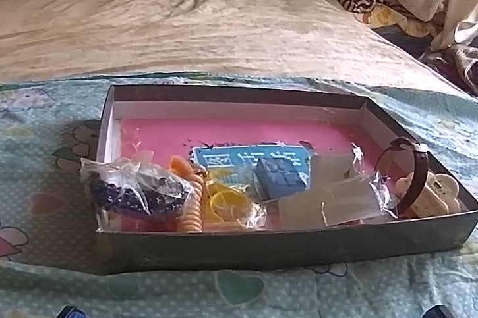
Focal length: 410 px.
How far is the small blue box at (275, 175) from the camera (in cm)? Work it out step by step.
Actual span ≈ 3.2 cm
Edge pixels: (259, 181), (297, 169)
Span in pixels = sqrt((297 - 259)^2 + (181 - 169)^2) = 40 px
Distance from the camera = focal length * actual span / span in pixels = 410 * 3.2 / 40 = 32.8 cm
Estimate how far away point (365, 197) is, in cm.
27.4
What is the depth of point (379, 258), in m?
0.297
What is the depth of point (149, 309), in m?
0.227
